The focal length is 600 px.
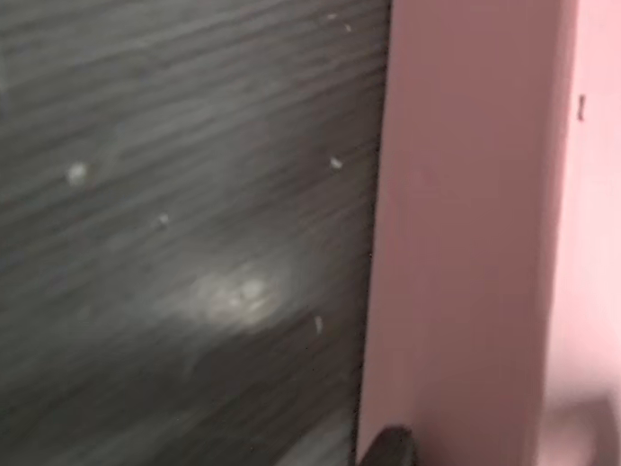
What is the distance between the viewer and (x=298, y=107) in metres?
0.102

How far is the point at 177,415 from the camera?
0.346 feet

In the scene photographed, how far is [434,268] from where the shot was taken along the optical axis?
98 millimetres

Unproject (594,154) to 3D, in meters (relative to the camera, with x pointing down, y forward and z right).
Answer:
(-0.010, 0.079, 0.040)

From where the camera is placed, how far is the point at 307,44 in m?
0.099

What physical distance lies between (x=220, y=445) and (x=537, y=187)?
63mm

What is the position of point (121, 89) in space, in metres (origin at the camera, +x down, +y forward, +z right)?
(-0.018, 0.090, -0.023)

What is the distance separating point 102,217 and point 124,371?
2.1 centimetres

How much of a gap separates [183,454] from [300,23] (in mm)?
63

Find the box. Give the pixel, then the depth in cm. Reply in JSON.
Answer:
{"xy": [616, 72], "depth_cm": 7.8}

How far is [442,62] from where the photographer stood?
3.65 inches

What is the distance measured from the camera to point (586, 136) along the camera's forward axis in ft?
0.253

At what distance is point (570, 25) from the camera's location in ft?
0.238

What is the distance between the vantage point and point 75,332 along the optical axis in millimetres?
96

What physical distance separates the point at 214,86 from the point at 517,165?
45 mm

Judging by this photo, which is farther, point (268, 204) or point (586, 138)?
point (268, 204)
